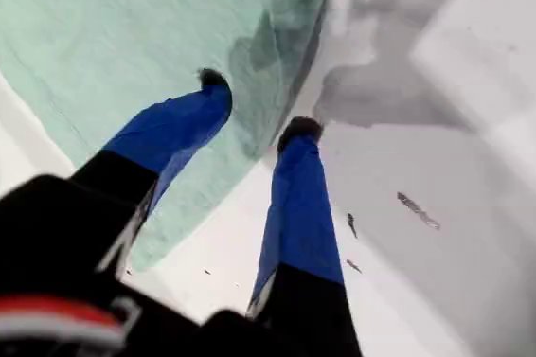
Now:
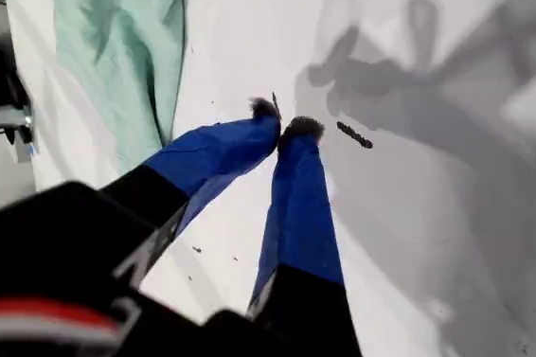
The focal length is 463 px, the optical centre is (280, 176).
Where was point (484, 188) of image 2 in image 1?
out of view
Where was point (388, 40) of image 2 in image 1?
[515, 148]
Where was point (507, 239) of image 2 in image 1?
out of view
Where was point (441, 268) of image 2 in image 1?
[507, 346]
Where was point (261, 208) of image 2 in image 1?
hidden
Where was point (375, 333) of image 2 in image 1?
out of view
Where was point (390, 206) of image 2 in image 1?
[464, 287]
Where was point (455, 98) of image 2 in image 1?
out of view
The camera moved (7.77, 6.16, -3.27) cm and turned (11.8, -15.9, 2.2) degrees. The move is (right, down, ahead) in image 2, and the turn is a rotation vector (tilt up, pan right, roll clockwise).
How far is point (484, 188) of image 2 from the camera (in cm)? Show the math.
Match in image 1: out of view, so can't triangulate
Depth ≈ 14.5 cm
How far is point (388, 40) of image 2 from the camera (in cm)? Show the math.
Match in image 1: (515, 148)
Lens distortion: small
With the camera's turn undone = (515, 148) rotated by (-11.8, 15.9, -2.2) degrees = (712, 235)
Parallax in x = 712 - 388 = 324 px
Pixels from centre = 712 - 280 = 432 px
Depth = (focal length × move right - pixels from centre × move ahead) / parallax = (463 × 7.77 - 432 × (-3.27)) / 324 = (3597.51 - (-1412.64)) / 324 = 5010.15 / 324 = 15.5 cm
